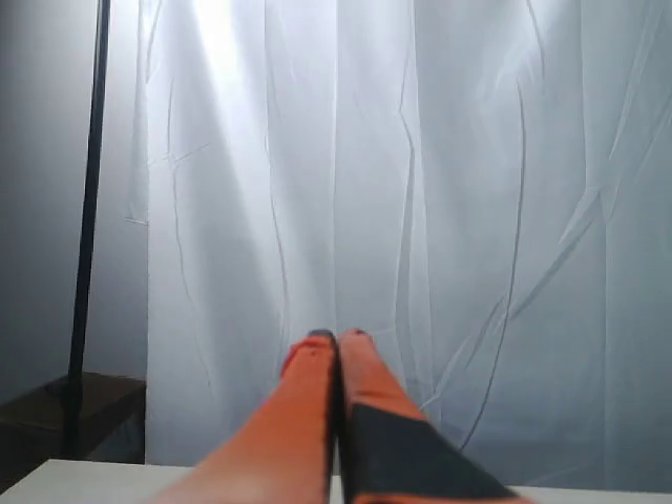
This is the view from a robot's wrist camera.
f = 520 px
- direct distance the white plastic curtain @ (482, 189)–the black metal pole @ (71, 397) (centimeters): 72
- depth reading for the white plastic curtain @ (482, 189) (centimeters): 79
